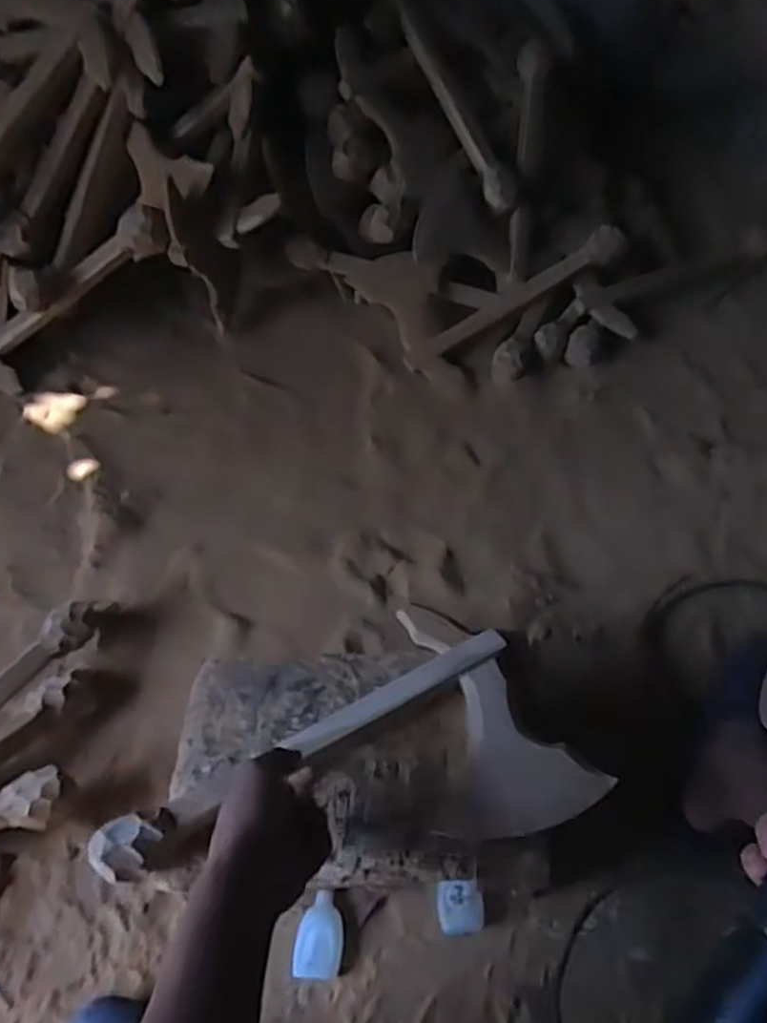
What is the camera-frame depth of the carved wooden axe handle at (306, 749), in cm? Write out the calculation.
Edge pixels: (87, 863), (501, 651)
Physical size across the line of sight ~ 39.8 cm
Apparent size = sqrt((501 - 87)**2 + (863 - 651)**2) = 465 px
Focal length ~ 750 px
Depth = focal length * physical size / apparent size = 750 * 39.8 / 465 = 64.2 cm
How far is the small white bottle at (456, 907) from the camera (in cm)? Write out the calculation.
Edge pixels: (459, 879), (459, 936)
Physical size across the line of sight ~ 5.7 cm
Apparent size = 936 - 879 = 57 px
Depth = focal length * physical size / apparent size = 750 * 5.7 / 57 = 75.0 cm
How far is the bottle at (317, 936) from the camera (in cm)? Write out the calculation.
Edge pixels: (324, 889), (315, 981)
Physical size across the line of sight ~ 9.1 cm
Apparent size = sqrt((324 - 315)**2 + (981 - 889)**2) = 92 px
Depth = focal length * physical size / apparent size = 750 * 9.1 / 92 = 74.2 cm
